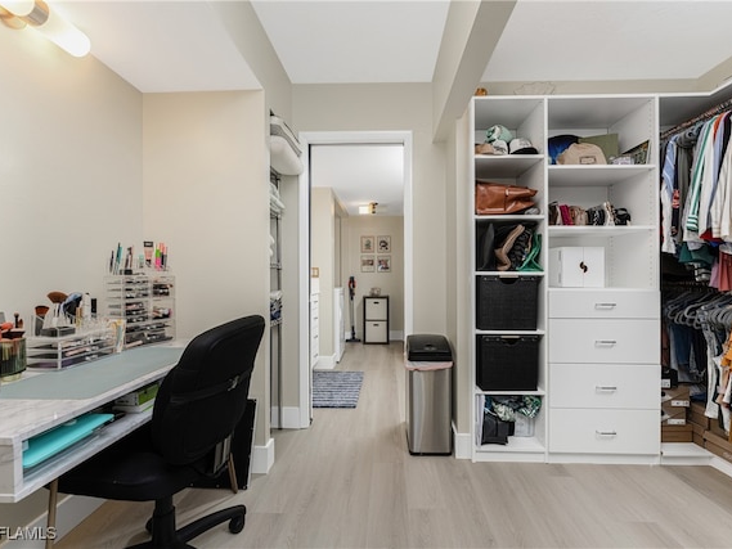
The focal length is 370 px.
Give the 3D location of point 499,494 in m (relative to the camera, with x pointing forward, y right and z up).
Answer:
(1.92, 0.70, -1.15)

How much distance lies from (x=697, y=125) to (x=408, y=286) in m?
1.93

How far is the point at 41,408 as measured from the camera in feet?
3.40

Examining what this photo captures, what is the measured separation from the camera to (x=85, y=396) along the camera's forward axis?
113 centimetres

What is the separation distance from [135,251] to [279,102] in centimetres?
126

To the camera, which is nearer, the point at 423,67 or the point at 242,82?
the point at 242,82

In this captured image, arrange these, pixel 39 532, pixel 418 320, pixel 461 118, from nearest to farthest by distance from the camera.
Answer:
pixel 39 532
pixel 461 118
pixel 418 320

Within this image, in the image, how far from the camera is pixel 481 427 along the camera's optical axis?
2273mm

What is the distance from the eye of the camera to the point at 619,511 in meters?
1.77

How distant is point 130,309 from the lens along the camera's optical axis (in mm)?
1836

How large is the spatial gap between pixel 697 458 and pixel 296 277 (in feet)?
9.24

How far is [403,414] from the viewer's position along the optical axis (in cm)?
305

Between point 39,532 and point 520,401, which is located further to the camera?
point 520,401

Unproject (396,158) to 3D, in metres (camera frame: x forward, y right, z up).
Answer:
(3.85, 0.33, 1.20)

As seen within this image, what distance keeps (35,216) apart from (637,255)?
3105mm

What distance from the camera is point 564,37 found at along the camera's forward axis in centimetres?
210

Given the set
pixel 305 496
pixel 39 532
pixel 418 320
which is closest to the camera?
pixel 39 532

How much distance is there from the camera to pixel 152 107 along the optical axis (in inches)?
85.5

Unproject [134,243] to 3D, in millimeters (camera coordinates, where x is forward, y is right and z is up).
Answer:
(2122, -1282, 171)

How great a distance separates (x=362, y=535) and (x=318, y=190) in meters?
4.03

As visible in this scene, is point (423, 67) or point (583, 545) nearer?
point (583, 545)

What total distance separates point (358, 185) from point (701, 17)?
11.7 feet

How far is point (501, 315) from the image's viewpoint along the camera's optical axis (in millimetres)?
2223
